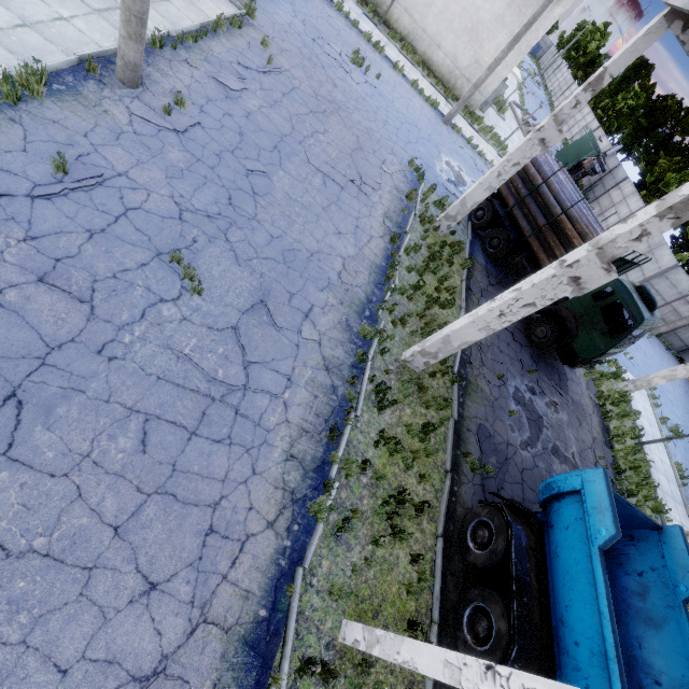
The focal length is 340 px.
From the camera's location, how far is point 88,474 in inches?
188

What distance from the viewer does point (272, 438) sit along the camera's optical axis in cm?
645

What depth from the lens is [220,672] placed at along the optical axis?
464 centimetres

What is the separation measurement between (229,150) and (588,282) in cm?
895

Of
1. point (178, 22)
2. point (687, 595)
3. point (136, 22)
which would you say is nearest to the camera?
point (687, 595)

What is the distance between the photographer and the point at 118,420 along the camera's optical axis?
17.2 ft

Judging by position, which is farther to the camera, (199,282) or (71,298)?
(199,282)

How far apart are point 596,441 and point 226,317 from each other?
1480 cm

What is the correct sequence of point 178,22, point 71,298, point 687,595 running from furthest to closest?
point 178,22 > point 687,595 > point 71,298

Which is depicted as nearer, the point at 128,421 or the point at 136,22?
the point at 128,421

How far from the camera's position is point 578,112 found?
47688 millimetres

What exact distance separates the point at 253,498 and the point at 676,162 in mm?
44999

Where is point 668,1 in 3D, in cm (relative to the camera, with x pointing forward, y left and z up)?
(792, -744, 788)

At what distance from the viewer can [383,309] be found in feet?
31.4

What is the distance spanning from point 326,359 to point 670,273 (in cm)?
2901

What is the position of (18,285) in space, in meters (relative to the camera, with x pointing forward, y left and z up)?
(5.25, 4.96, 0.89)

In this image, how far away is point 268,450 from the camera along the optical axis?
6.30 metres

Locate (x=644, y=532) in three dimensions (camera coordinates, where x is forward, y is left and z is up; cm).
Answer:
(729, -634, -397)

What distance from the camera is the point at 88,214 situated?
20.7 ft

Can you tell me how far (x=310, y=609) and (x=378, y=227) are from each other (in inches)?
405

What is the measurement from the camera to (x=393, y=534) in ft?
22.3

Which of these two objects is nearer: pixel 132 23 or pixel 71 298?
pixel 71 298

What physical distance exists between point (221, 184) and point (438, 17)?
2238cm
